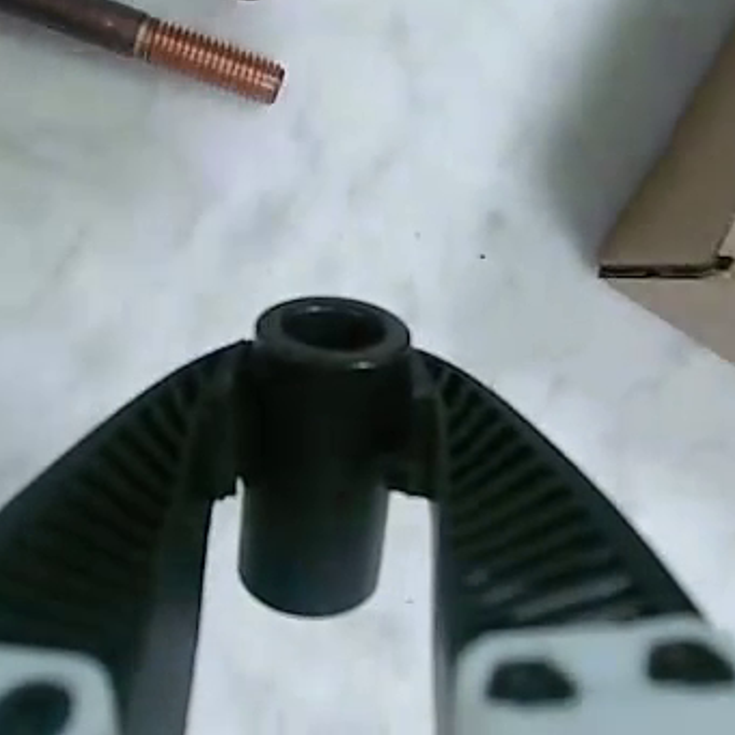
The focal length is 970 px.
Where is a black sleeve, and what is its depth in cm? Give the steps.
Location: (317, 449)
Opposite edges: (329, 298), (329, 615)
Span in pixels = 615 - 298 = 317 px
Real span ≈ 4.1 cm
Distance = focal length · real span / span in pixels = 970 · 4.1 / 317 = 12.5 cm
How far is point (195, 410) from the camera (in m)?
0.113
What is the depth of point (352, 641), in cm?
19.4
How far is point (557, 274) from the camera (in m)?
0.204
